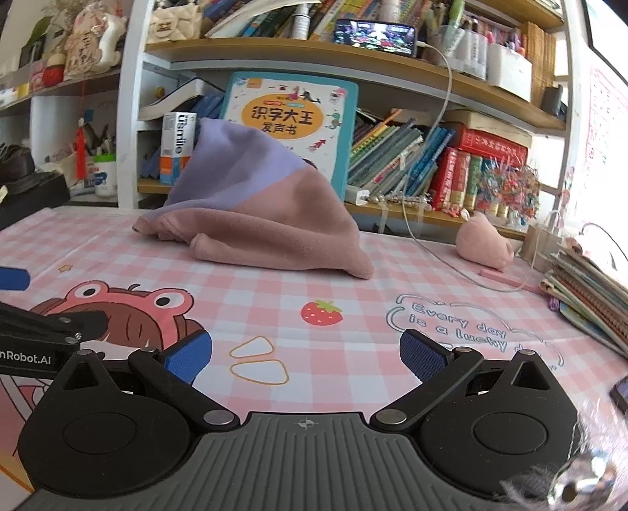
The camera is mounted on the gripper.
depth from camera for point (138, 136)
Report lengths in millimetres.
487 mm.
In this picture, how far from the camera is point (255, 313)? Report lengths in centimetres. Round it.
It's about 25 cm away.
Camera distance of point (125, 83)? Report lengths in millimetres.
Approximately 402 mm.
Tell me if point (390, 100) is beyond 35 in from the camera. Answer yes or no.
no
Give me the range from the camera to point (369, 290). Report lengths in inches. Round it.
About 12 in from the camera.
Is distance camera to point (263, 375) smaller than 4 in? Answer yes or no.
no
